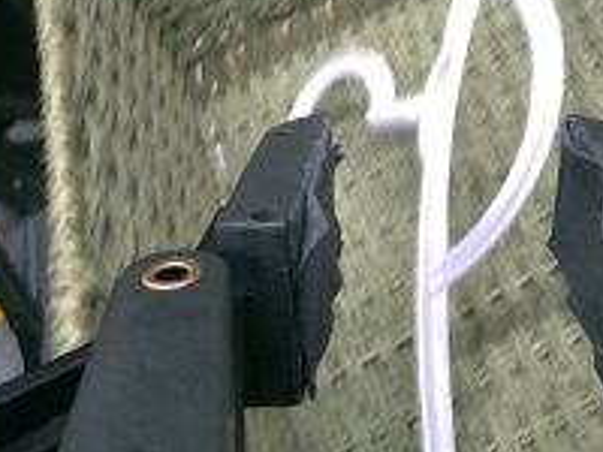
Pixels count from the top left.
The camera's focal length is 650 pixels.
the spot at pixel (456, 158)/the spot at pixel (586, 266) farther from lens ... the spot at pixel (456, 158)
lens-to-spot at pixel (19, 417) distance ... 77 millimeters
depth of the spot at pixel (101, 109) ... 224 millimeters
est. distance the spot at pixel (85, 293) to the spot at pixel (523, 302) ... 144 millimeters
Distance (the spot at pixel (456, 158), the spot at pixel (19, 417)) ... 215 millimeters
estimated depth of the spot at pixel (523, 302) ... 229 millimeters
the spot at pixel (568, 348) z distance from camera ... 216 millimeters
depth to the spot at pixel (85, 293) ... 179 millimeters
